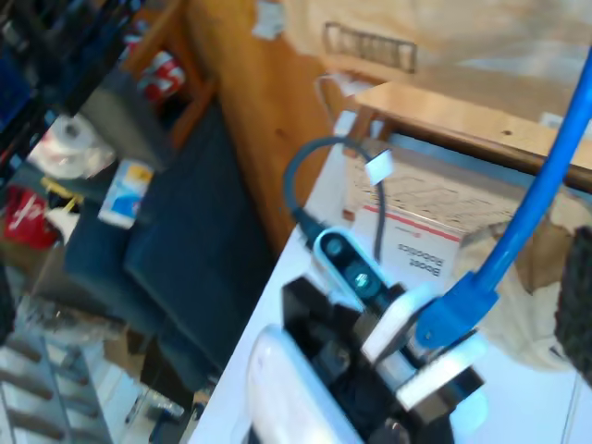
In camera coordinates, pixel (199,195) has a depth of 2.34 m.
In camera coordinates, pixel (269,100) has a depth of 2.18 m.
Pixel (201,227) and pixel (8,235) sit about 1.30 m from each other.
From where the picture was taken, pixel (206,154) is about 2.31 m away.
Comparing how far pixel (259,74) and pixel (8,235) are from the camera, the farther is pixel (8,235).
